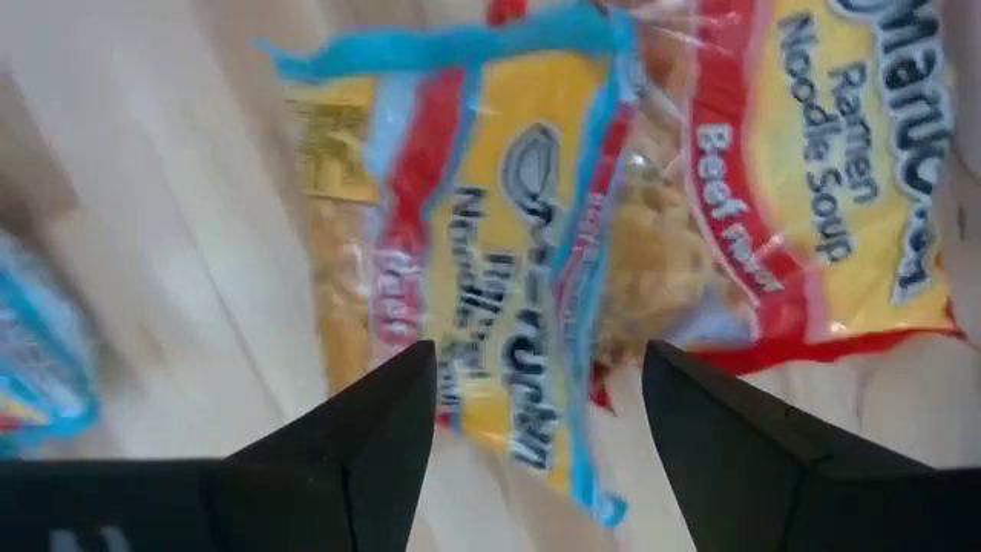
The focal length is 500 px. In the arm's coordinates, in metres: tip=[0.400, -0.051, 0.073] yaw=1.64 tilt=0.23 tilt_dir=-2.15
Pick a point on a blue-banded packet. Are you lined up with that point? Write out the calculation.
Blue-banded packet: pixel (506, 262)
Going straight down, the gripper lands at: (552, 330)
Gap right in the picture ≈ -0.012 m
Gap up in the picture ≈ 0.017 m
Picture right, in the arm's axes = (cos(yaw), sin(yaw)) = (cos(1.64), sin(1.64)) = (-0.069, 0.998)
Picture up, in the arm's axes = (-sin(yaw), cos(yaw)) = (-0.998, -0.069)
Move = gap right × picture right + gap up × picture up = -0.012 × (-0.069, 0.998) + 0.017 × (-0.998, -0.069) = (-0.016, -0.013) m
Target = tip + move = (0.400, -0.051) + (-0.016, -0.013) = (0.384, -0.064) m
Length of the move = √((-0.016)² + (-0.013)²) = 0.021 m
Lined up (within 0.02 m)? 0.021 ≥ 0.02, so no
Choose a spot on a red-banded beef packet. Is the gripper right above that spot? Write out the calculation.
Red-banded beef packet: pixel (830, 200)
Going straight down, the gripper lands at: (552, 330)
Gap right in the picture ≈ 0.072 m
Gap up in the picture ≈ 0.033 m
Picture right, in the arm's axes = (cos(yaw), sin(yaw)) = (cos(1.64), sin(1.64)) = (-0.069, 0.998)
Picture up, in the arm's axes = (-sin(yaw), cos(yaw)) = (-0.998, -0.069)
Move = gap right × picture right + gap up × picture up = 0.072 × (-0.069, 0.998) + 0.033 × (-0.998, -0.069) = (-0.038, 0.070) m
Target = tip + move = (0.400, -0.051) + (-0.038, 0.070) = (0.362, 0.019) m
Length of the move = √((-0.038)² + 0.070²) = 0.080 m
Lined up (within 0.02 m)? 0.080 ≥ 0.02, so no
